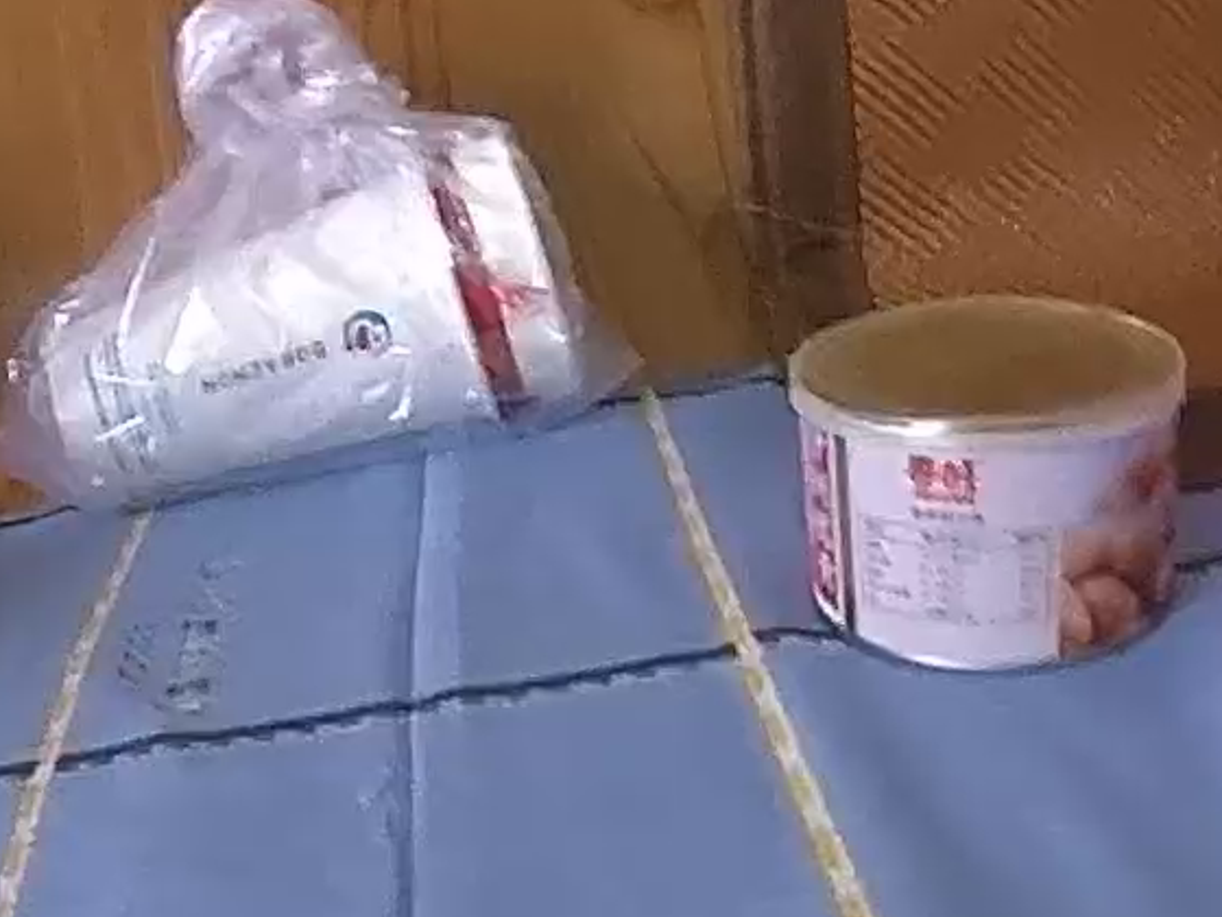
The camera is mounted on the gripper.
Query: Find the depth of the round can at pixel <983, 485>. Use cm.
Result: ~31.2 centimeters
